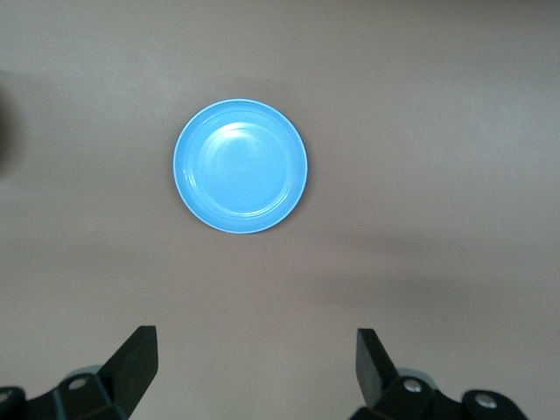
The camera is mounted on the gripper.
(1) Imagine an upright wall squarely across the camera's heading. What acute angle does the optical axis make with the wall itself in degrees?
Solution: 10°.
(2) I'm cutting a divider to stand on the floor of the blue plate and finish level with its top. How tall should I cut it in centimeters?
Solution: 1.4 cm.
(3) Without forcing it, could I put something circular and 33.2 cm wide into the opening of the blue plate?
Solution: No.
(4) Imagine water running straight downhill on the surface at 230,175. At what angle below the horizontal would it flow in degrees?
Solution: 1°.
